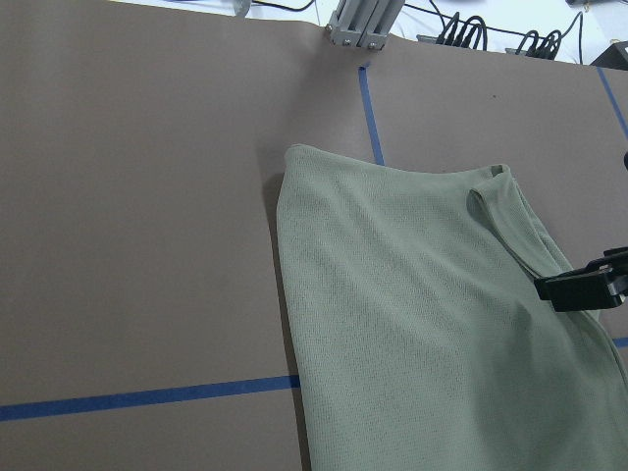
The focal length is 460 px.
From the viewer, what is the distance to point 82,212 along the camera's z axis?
380 millimetres

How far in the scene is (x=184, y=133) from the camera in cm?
43.7

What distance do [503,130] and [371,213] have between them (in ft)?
0.79

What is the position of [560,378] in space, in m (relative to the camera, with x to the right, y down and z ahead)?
(0.240, 0.137, 0.444)

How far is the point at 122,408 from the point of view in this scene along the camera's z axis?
0.33 metres

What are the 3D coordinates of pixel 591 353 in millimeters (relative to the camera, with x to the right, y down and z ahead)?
(284, 119, 467)

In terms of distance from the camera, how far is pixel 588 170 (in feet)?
1.93

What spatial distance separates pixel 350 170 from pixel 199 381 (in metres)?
0.25

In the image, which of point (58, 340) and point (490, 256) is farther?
point (490, 256)

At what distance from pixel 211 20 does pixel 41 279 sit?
329mm

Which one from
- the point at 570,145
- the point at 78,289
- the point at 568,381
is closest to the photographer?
the point at 78,289

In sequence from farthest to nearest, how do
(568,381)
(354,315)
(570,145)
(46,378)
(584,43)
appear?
1. (584,43)
2. (570,145)
3. (568,381)
4. (354,315)
5. (46,378)

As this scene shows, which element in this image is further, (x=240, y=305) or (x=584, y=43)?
(x=584, y=43)

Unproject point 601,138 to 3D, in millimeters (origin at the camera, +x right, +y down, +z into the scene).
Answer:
(391, -136, 621)

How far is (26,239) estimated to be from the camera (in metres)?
0.36

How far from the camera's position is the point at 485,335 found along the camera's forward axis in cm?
43.9

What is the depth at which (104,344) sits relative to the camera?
34.4 centimetres

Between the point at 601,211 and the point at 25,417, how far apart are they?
0.63 metres

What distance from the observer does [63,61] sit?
0.43 meters

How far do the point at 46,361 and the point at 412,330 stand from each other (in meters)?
0.30

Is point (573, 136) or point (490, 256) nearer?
point (490, 256)

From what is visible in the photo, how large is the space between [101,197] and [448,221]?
0.34 m

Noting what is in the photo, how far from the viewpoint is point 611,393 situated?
45.5cm
